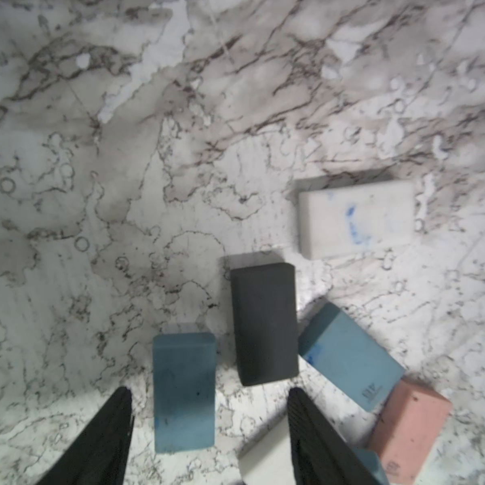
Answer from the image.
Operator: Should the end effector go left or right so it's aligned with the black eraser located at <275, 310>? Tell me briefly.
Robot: Easy: right.
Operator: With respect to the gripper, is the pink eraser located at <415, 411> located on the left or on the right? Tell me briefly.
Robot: Right, judging by the image.
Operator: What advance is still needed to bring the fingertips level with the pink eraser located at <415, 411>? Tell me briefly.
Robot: Something like 1.6cm.
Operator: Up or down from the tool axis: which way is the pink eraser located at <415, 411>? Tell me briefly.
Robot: Shift down.
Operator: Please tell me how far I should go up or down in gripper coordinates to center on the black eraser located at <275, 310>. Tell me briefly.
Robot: Shift 2.1cm up.
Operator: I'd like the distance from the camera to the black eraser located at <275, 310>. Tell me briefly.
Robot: About 10.3cm.
